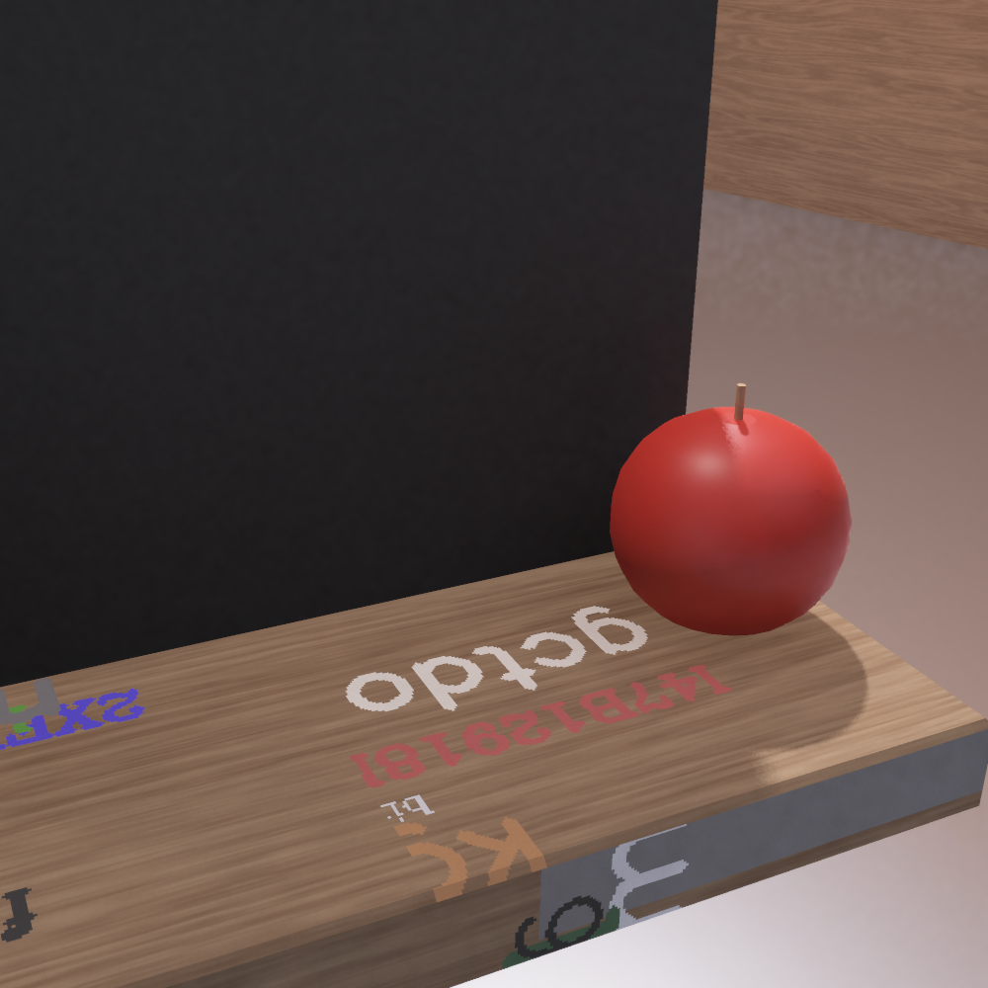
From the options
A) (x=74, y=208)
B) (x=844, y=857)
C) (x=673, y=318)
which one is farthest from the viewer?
(x=844, y=857)

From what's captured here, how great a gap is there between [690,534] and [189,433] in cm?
13.8

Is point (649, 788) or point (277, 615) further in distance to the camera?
point (277, 615)

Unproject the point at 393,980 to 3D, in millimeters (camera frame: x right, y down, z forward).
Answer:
(-22, 108, 294)

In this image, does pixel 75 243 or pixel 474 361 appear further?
pixel 474 361

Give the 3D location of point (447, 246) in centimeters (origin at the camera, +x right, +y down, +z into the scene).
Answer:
(-1.3, -6.9, 37.2)

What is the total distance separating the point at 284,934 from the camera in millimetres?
279

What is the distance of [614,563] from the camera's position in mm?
434

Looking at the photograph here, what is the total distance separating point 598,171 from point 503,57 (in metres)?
0.04

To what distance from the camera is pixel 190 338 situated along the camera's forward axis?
349 mm

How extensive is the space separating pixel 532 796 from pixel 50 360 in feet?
0.53

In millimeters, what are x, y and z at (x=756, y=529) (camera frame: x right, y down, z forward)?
(70, 9, 356)

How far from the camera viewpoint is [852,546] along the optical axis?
1.81m

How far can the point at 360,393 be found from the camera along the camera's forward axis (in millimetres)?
378

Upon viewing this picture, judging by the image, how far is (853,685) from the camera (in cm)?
36.9

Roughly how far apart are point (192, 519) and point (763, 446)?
0.16 metres

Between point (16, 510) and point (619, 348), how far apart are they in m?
0.18

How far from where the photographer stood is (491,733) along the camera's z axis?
34.6 cm

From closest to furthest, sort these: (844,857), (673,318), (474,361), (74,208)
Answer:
1. (74,208)
2. (474,361)
3. (673,318)
4. (844,857)

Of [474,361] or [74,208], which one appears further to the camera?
[474,361]

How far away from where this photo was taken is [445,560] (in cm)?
41.3

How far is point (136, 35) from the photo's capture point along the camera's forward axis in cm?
31.5

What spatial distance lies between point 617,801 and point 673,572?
72mm
